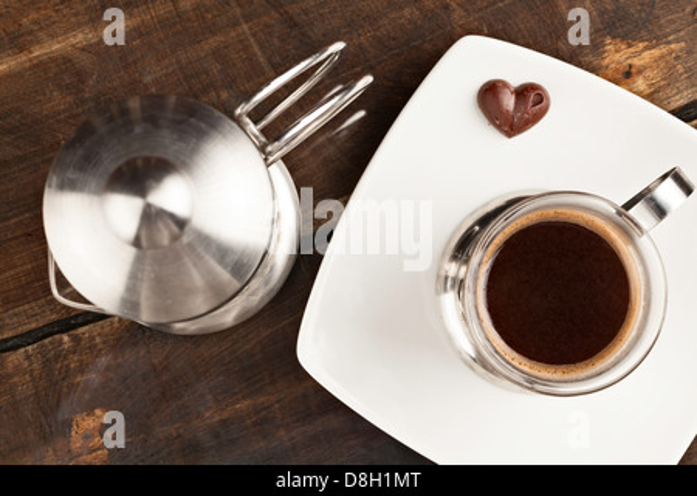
Camera-to-chocolate heart range?
(a) 811 mm (b) 3317 mm (c) 1640 mm (d) 401 mm
Answer: d
Camera-to-surface at [338, 423] range?
(a) 436 mm (b) 257 mm
Answer: a
Camera-to-surface at [626, 278] range?
(a) 201 mm (b) 101 mm (c) 400 mm
Answer: c
Camera-to-coffee crema range?
(a) 669 mm (b) 398 mm
Answer: b
Camera-to-cup handle at [660, 199] range?
(a) 92 mm (b) 777 mm (c) 382 mm (d) 187 mm
Answer: c
Camera-to-surface at [144, 2] range?
(a) 432 mm (b) 731 mm
Answer: a
what's the real distance the cup handle at [660, 199] to the chocolate heart at [513, 106]
(a) 61 mm (b) 43 mm
Answer: a
I want to know how far the surface at [462, 115] is from the camera.
(a) 408 mm (b) 263 mm
Answer: a
